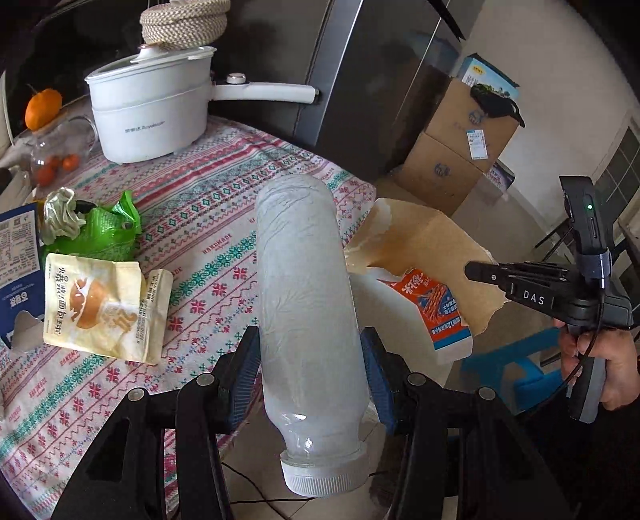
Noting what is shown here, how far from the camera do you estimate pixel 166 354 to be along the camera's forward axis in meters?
0.195

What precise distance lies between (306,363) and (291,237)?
55mm

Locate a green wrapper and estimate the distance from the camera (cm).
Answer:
(108, 232), 23.1 cm

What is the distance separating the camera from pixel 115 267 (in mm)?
192

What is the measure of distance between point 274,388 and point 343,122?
0.607m

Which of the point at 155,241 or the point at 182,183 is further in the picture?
the point at 182,183

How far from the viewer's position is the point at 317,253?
0.359ft

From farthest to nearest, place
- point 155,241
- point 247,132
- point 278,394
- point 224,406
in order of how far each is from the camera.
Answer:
point 247,132 → point 155,241 → point 278,394 → point 224,406

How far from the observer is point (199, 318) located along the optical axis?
224mm

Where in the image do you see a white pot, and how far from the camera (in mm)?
(152,108), 254 mm

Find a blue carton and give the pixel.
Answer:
(16, 256)

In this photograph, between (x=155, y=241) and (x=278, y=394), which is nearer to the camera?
(x=278, y=394)

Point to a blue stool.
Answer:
(516, 368)

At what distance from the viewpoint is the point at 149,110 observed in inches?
9.95

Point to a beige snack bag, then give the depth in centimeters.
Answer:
(100, 308), 17.5 centimeters

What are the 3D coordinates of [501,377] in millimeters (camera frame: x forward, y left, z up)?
(476, -492, -281)

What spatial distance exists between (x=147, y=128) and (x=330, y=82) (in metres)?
0.354

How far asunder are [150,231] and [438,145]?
3.691 ft

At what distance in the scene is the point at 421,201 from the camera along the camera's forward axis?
1.169 m

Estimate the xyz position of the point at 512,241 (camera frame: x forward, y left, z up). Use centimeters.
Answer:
(134.4, -138.8, 19.7)

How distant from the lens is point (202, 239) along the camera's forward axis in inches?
10.89

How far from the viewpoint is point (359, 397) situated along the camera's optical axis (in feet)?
0.280

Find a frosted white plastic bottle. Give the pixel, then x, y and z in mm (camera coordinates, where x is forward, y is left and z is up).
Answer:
(306, 288), at (101, 3, -8)
